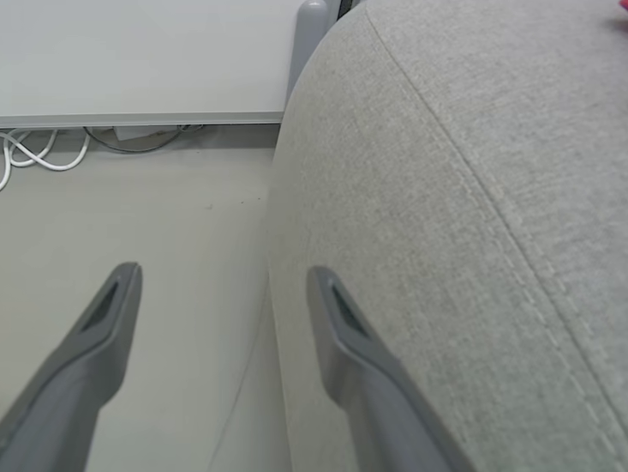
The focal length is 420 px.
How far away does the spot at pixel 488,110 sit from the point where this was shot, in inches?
The spot at pixel 488,110 sits about 7.4 in away.

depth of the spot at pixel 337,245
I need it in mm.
The depth is 215 mm.

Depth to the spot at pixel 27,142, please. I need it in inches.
That's 25.2 in.

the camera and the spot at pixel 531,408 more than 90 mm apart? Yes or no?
Yes.

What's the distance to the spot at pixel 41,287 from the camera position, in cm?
Around 46.5 cm.

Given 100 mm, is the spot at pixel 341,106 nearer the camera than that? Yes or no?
No.

